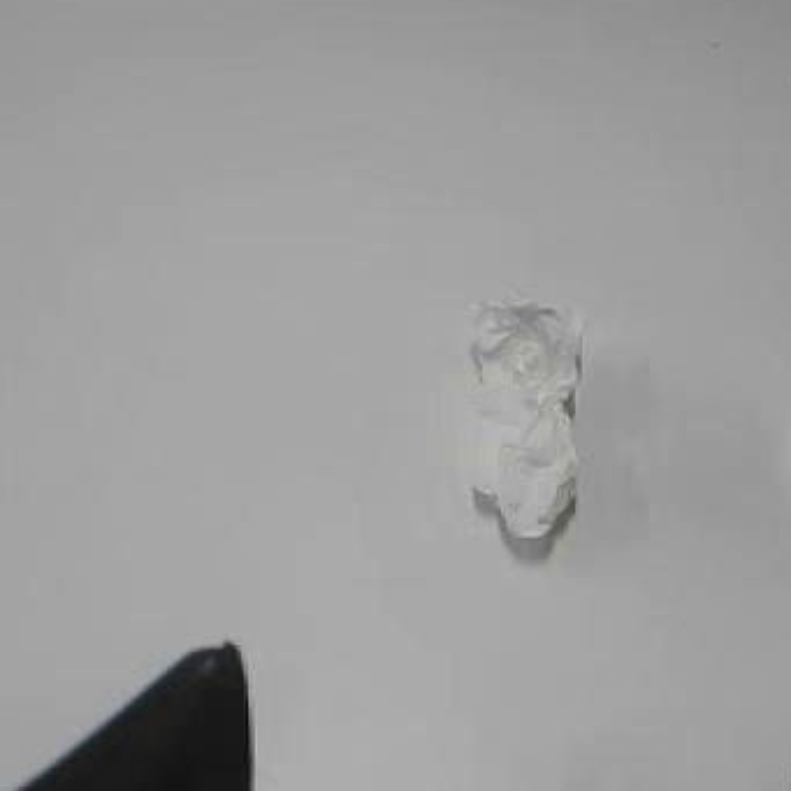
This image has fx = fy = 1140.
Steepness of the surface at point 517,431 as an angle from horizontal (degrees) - 16°
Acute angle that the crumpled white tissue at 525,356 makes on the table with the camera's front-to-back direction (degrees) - 2°
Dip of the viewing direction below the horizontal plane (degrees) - 50°
